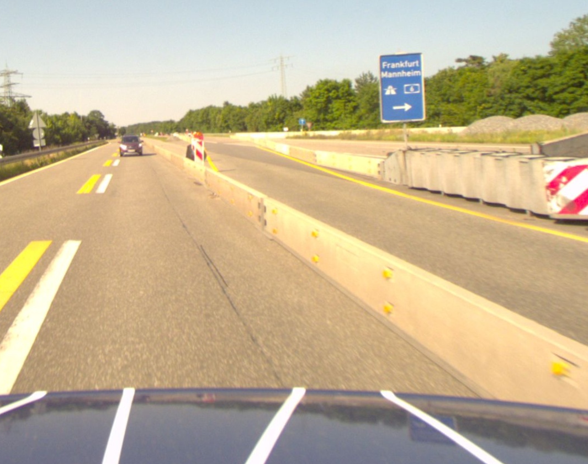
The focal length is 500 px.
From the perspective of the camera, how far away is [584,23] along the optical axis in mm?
63657

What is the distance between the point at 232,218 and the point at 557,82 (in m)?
59.0

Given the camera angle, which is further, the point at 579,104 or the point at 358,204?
the point at 579,104

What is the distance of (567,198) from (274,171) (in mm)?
11434

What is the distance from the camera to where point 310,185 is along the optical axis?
1476 centimetres

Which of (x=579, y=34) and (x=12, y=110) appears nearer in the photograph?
(x=12, y=110)

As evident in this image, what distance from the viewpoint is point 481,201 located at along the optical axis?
10.5 metres

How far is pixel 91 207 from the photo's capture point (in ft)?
35.2

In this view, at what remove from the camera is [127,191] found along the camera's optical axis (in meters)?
13.6

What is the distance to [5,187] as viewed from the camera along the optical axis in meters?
14.7

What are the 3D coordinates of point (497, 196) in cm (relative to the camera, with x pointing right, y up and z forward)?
(313, 69, 997)

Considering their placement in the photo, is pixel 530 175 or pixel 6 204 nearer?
pixel 530 175

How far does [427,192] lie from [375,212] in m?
2.18

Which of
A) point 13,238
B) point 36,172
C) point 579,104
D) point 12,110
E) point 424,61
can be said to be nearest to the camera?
point 13,238

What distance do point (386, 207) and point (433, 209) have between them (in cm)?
81

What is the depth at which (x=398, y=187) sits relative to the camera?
13875mm

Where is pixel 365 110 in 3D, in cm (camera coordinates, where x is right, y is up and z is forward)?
(919, 1747, 7662)

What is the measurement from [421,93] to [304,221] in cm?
863

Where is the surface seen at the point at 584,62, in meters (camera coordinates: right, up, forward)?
(26.67, 17.12, 58.45)

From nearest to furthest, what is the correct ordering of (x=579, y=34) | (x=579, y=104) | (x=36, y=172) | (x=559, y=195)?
(x=559, y=195) < (x=36, y=172) < (x=579, y=104) < (x=579, y=34)

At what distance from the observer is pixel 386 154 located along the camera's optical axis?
25.1m

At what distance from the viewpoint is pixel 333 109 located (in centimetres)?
8280

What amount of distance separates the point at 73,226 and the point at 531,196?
7.38m
